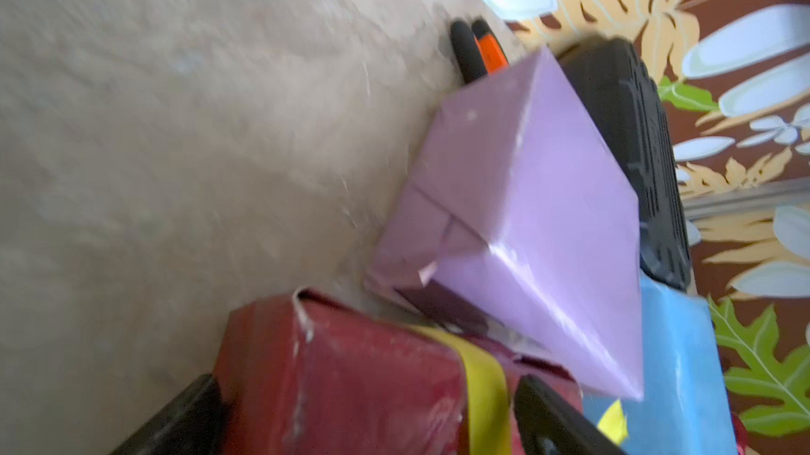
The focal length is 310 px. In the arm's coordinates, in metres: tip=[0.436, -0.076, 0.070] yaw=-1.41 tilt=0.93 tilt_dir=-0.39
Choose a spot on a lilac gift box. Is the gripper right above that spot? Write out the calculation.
Lilac gift box: at (508, 246)
Where the gripper would land: (372, 395)
Offset right in the image ≈ 0.044 m
Offset up in the image ≈ 0.045 m
Image right, in the arm's axes = (cos(yaw), sin(yaw)) = (cos(-1.41), sin(-1.41)) = (0.160, -0.987)
Image up, in the arm's axes = (-sin(yaw), cos(yaw)) = (0.987, 0.160)
Move = offset right × image right + offset up × image up = 0.044 × (0.160, -0.987) + 0.045 × (0.987, 0.160) = (0.051, -0.036) m
Target = tip + move = (0.436, -0.076) + (0.051, -0.036) = (0.487, -0.112) m
Length of the move = √(0.051² + (-0.036)²) = 0.062 m
Lined up (within 0.02 m)? 0.062 ≥ 0.02, so no
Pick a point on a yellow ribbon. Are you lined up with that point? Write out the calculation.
Yellow ribbon: at (487, 385)
Where the gripper would land: (372, 395)
Offset right in the image ≈ 0.028 m
Offset up in the image ≈ 0.003 m
Image right, in the arm's axes = (cos(yaw), sin(yaw)) = (cos(-1.41), sin(-1.41)) = (0.160, -0.987)
Image up, in the arm's axes = (-sin(yaw), cos(yaw)) = (0.987, 0.160)
Move = offset right × image right + offset up × image up = 0.028 × (0.160, -0.987) + 0.003 × (0.987, 0.160) = (0.007, -0.027) m
Target = tip + move = (0.436, -0.076) + (0.007, -0.027) = (0.443, -0.103) m
Length of the move = √(0.007² + (-0.027)²) = 0.028 m
Lined up (within 0.02 m)? 0.028 ≥ 0.02, so no
